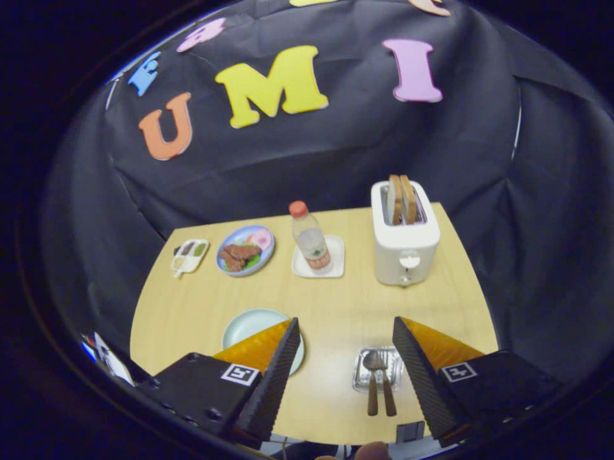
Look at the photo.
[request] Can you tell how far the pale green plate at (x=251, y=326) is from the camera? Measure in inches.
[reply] 16.6 inches.
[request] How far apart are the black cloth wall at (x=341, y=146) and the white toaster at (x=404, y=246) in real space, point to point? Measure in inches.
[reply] 18.2 inches.
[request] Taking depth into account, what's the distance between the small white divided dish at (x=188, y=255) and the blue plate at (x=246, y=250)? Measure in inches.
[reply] 10.9 inches.
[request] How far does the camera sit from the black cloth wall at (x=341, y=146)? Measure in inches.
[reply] 24.2 inches.
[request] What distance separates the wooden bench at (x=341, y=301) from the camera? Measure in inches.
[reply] 16.9 inches.
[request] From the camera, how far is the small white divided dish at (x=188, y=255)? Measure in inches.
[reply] 26.4 inches.
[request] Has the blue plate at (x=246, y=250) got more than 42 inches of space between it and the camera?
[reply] No.
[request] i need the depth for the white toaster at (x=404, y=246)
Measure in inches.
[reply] 12.3 inches.
